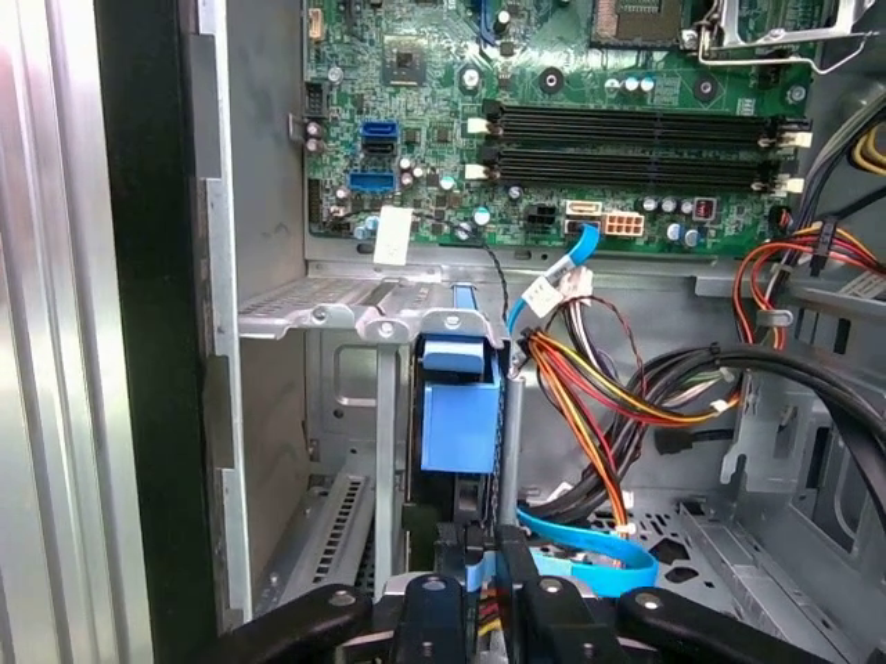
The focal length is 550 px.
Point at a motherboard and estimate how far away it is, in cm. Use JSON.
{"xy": [518, 121], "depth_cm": 26.6}
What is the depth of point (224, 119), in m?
0.131
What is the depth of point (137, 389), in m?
0.139
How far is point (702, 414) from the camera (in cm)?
24.9
